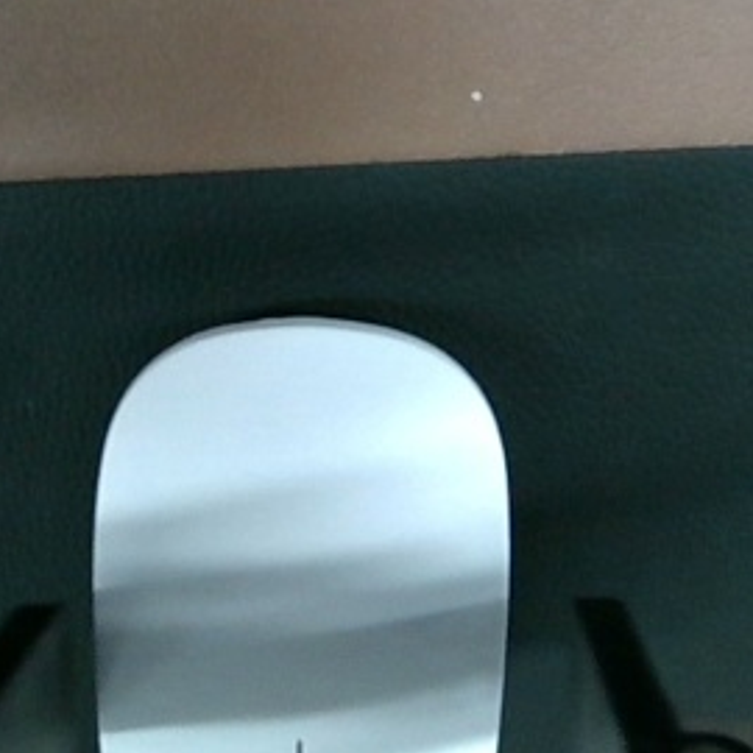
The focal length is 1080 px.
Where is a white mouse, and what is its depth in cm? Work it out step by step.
Position in the image: (299, 584)
Endpoints: (96, 603), (508, 603)
Apparent size = 508 − 96 = 412 px
Real size ≈ 5.8 cm
Depth = focal length × real size / apparent size = 1080 × 5.8 / 412 = 15.2 cm
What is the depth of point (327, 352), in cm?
14.6
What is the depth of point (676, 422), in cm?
16.7
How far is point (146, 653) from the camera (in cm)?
15.2
